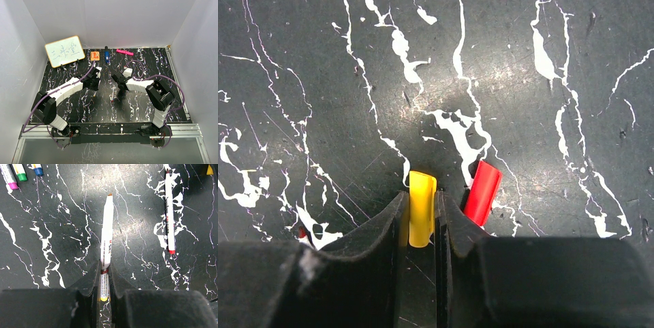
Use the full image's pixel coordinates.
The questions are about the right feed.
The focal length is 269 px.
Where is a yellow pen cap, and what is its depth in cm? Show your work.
Location: (421, 217)
Edges: (422, 247), (422, 173)
Size in pixels = 247 − 173 = 74 px
Real size ≈ 4.3 cm
Distance from the camera = focal length × real size / size in pixels = 269 × 4.3 / 74 = 15.6 cm
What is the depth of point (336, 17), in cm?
13.8
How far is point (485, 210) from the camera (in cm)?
14.5
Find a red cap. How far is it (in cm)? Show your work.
Location: (483, 193)
Edges: (469, 189), (494, 197)
Size in pixels = √((494 − 469)² + (197 − 189)²) = 26 px
Real size ≈ 1.5 cm
Distance from the camera = focal length × real size / size in pixels = 269 × 1.5 / 26 = 15.5 cm
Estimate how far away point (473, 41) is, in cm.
13.8
